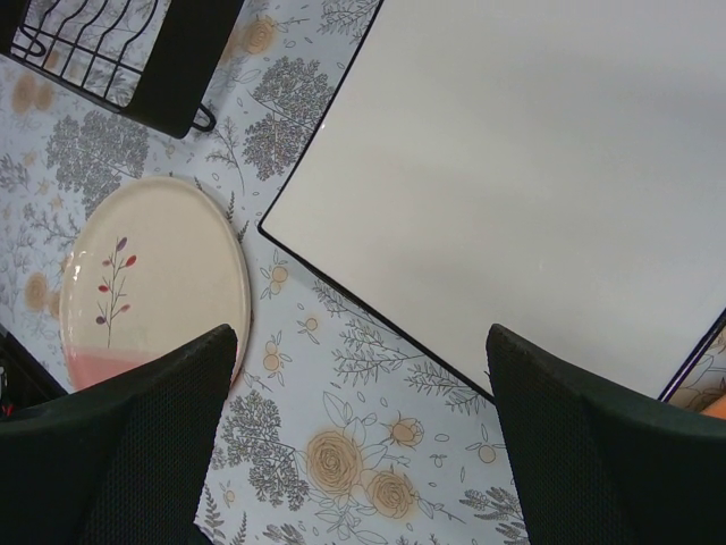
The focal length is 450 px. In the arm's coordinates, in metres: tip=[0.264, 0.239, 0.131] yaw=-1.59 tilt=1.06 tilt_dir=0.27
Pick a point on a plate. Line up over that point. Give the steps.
Plate: pixel (154, 275)
Spot straight below the gripper: (431, 333)
Error right in the image ≈ -0.237 m
Error up in the image ≈ 0.043 m
Image right, in the arm's axes = (cos(yaw), sin(yaw)) = (cos(-1.59), sin(-1.59)) = (-0.019, -1.000)
Image up, in the arm's axes = (-sin(yaw), cos(yaw)) = (1.000, -0.019)
Move = error right × image right + error up × image up = -0.237 × (-0.019, -1.000) + 0.043 × (1.000, -0.019) = (0.048, 0.236) m
New position = tip + move = (0.264, 0.239) + (0.048, 0.236) = (0.312, 0.475) m
Length of the move = √(0.048² + 0.236²) = 0.241 m
Lined up already (within 0.02 m)? 0.241 ≥ 0.02, so no
